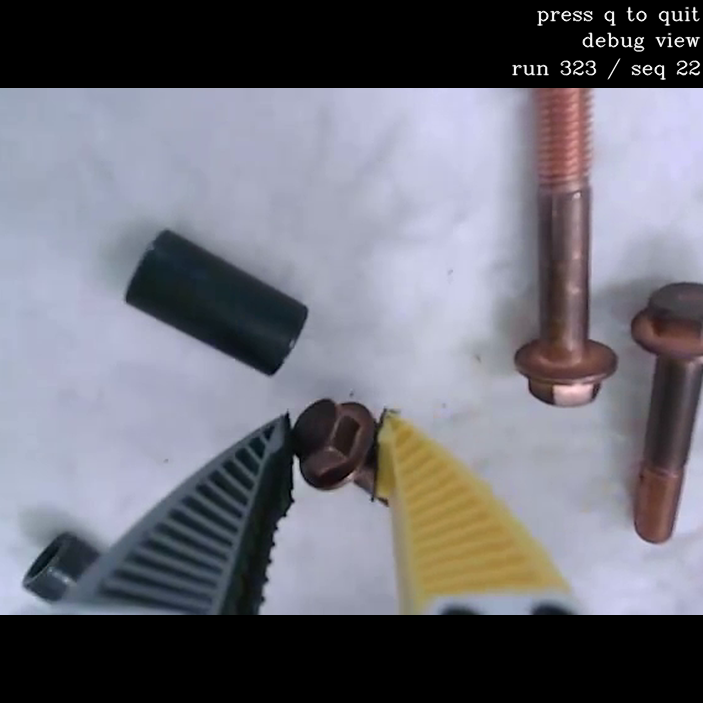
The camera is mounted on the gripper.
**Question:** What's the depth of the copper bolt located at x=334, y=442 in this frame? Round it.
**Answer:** 12 cm

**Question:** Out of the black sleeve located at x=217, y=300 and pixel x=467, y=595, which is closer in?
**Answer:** pixel x=467, y=595

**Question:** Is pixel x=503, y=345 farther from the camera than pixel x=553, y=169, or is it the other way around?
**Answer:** pixel x=503, y=345

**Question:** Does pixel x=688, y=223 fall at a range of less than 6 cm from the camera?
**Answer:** nope

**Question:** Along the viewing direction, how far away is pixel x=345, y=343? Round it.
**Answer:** 14 cm

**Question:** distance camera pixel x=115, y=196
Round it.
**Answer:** 12 cm

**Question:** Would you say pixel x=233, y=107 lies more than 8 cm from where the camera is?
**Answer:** yep

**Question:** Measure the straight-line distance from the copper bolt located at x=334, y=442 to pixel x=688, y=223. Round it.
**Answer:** 9 cm

